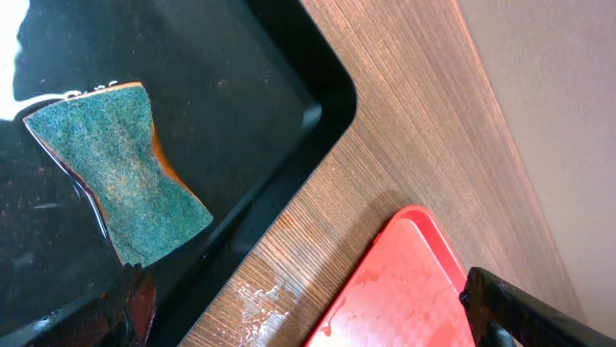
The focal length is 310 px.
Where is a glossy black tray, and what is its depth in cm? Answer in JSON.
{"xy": [269, 87], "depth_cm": 23.2}
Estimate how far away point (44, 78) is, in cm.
15.9
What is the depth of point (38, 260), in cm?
15.9
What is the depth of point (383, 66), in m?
0.309
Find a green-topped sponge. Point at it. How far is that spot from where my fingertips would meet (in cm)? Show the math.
Where the fingertips would meet: pixel (305, 285), depth: about 9.5 cm
Green-topped sponge: pixel (121, 173), depth: about 15.4 cm
Forward = object depth - fingertip depth = 15.4 - 9.5 = 5.9 cm
Right of the fingertips: about -9.2 cm
Down from the fingertips: about -3.4 cm
Total distance = sqrt(forward^2 + right^2 + down^2) = sqrt(5.9^2 + (-9.2)^2 + (-3.4)^2) = 11.4 cm
